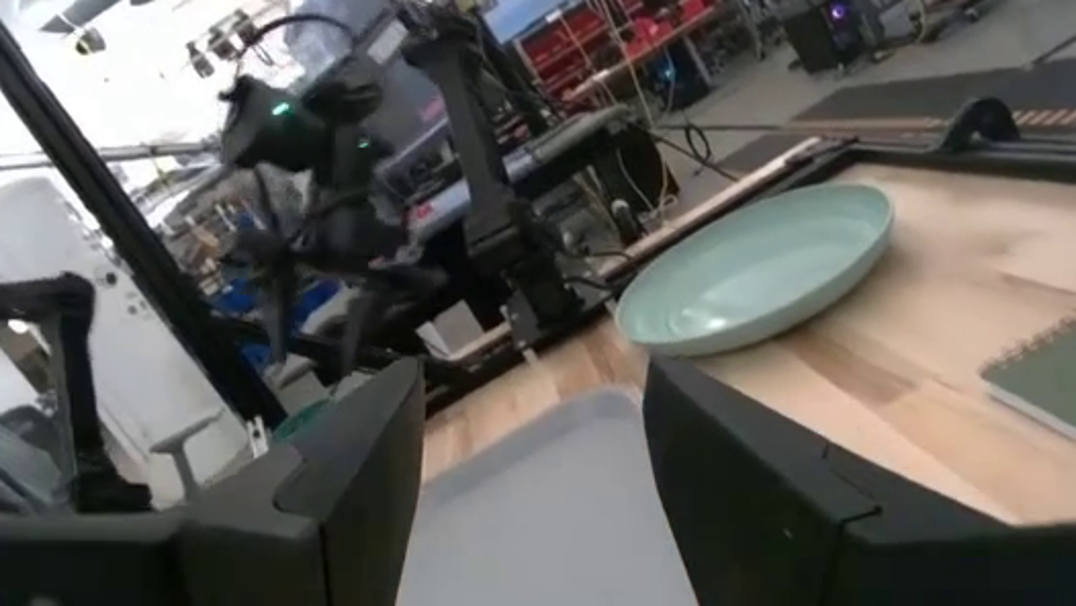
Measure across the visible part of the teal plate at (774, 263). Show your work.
Physical size ≈ 24.3 cm
Edge pixels: (628, 337), (890, 206)
Apparent size = √((890 - 628)² + (337 - 206)²) = 293 px
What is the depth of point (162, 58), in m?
4.229
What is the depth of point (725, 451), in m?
0.076
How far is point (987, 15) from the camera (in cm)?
379.8
